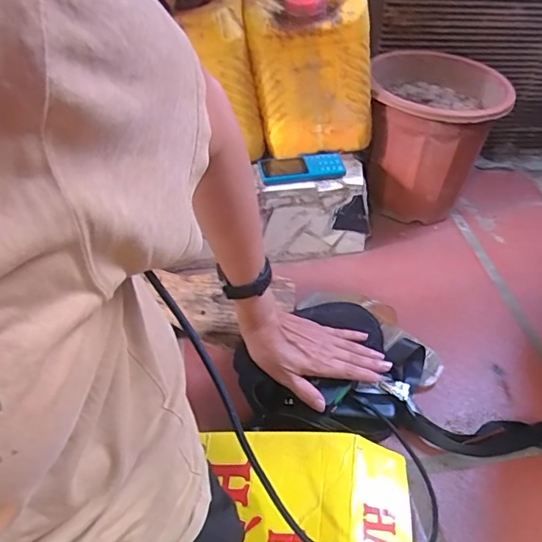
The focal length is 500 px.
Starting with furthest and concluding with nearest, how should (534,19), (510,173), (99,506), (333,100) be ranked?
1. (510,173)
2. (534,19)
3. (333,100)
4. (99,506)

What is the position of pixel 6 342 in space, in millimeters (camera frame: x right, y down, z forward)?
(-98, 28, 199)

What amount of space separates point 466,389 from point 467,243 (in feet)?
1.04

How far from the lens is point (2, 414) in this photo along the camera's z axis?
20.2 centimetres

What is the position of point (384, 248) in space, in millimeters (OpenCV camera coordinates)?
(195, -35, 840)

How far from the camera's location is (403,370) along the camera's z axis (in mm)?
631

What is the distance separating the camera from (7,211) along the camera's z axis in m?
0.17

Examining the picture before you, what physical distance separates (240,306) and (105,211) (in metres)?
0.32

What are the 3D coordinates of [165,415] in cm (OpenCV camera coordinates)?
(-7.9, 11.1, 38.4)

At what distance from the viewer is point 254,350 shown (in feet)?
1.81

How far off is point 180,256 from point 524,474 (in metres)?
0.49

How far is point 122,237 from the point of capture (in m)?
0.23

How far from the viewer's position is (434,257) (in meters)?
0.84

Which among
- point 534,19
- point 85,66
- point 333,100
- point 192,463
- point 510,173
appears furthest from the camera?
point 510,173

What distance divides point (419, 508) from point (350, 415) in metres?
0.13

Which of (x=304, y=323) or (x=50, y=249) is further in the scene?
(x=304, y=323)

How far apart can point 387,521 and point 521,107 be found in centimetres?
92.5

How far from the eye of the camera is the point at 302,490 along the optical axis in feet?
1.59

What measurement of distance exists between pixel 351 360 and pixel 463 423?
171 mm

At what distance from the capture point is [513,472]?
543 millimetres

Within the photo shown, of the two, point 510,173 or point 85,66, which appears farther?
point 510,173

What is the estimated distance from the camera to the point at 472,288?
0.79 meters
